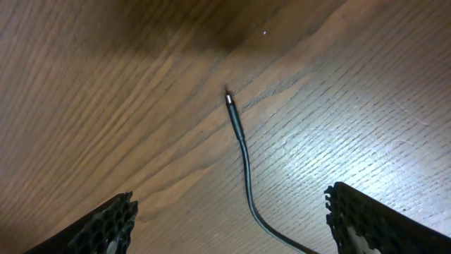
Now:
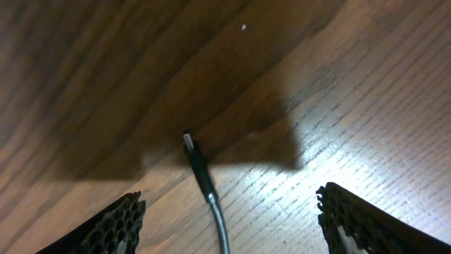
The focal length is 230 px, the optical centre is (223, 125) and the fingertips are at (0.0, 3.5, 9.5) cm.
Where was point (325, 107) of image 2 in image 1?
[315, 83]
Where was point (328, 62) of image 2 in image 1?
[317, 54]
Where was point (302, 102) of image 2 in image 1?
[300, 79]
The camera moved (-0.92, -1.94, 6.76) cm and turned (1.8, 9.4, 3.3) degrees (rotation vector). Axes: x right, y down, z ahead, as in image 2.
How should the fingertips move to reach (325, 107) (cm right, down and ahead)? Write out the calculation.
Match in image 1: (315, 83)
Lens distortion: small
With the camera's turn undone = (315, 83) rotated by (-1.8, -9.4, -3.3) degrees = (271, 88)
Parallax in x = 271 - 325 = -54 px
Pixels from centre = 271 - 223 = 48 px
Depth = (focal length · move right - pixels from centre · move ahead) / parallax = (230 · (-0.92) - 48 · 6.76) / (-54) = (-211.6 - 324.48) / (-54) = -536.08 / (-54) = 9.9 cm
Right of the camera = (x - centre x) · depth / focal length = (325 - 223) · 9.9 / 230 = 4.4 cm
Down from the camera = (y - centre y) · depth / focal length = (107 - 125) · 9.9 / 230 = -0.8 cm
From the fingertips = (right, down, depth) - fingertips = (4.4, -0.8, 9.9) - (0.0, 3.5, 9.5) = (4.4, -4.3, 0.4) cm
Between the fingers? no
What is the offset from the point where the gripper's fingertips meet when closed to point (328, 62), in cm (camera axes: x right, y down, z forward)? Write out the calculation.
Match in image 1: (317, 54)
Lens distortion: small
With the camera's turn undone = (317, 54) rotated by (-1.8, -9.4, -3.3) degrees = (271, 61)
Parallax in x = 271 - 328 = -57 px
Pixels from centre = 271 - 223 = 48 px
Depth = (focal length · move right - pixels from centre · move ahead) / parallax = (230 · (-0.92) - 48 · 6.76) / (-57) = (-211.6 - 324.48) / (-57) = -536.08 / (-57) = 9.4 cm
Right of the camera = (x - centre x) · depth / focal length = (328 - 223) · 9.4 / 230 = 4.3 cm
Down from the camera = (y - centre y) · depth / focal length = (62 - 125) · 9.4 / 230 = -2.6 cm
From the fingertips = (right, down, depth) - fingertips = (4.3, -2.6, 9.4) - (0.0, 3.5, 9.5) = (4.3, -6.1, -0.1) cm
Between the fingers? no
